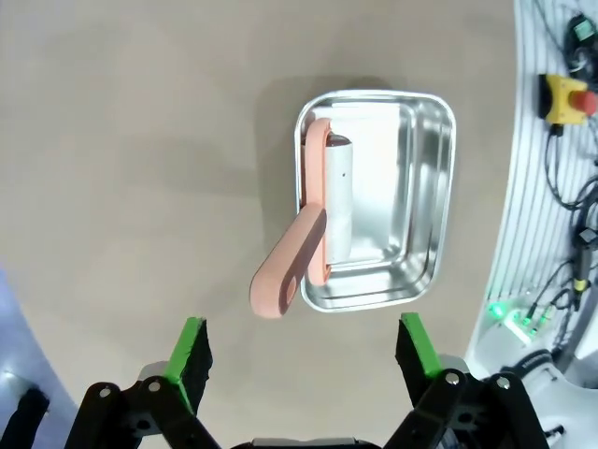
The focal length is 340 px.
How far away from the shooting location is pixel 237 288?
338 millimetres

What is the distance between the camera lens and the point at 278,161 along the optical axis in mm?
292

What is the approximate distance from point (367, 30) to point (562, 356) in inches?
41.65

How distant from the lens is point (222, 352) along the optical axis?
1.216 feet

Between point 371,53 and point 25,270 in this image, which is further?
point 25,270

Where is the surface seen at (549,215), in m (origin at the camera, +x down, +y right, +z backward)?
(-0.028, 0.493, -0.537)

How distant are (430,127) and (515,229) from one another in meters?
0.40

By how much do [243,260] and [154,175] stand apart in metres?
0.12

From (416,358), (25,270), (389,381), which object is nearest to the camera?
(416,358)

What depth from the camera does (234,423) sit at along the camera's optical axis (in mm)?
430

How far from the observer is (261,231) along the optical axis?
0.32m

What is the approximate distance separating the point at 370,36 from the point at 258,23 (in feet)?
0.31

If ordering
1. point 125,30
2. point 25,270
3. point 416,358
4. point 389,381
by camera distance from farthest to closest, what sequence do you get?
point 389,381, point 25,270, point 125,30, point 416,358

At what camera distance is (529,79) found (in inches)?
16.77

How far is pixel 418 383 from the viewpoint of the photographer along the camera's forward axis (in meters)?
0.10

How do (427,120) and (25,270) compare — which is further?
(25,270)

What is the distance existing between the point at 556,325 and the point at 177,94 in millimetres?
944

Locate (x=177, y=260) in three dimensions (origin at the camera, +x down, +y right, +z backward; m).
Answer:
(0.030, -0.117, -0.317)

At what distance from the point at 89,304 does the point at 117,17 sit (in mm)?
294

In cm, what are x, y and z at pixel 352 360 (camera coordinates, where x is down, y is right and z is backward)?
(16.4, 6.9, -40.2)

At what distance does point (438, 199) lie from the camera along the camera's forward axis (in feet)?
0.90

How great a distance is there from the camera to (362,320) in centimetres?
37.7

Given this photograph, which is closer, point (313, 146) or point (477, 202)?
point (313, 146)
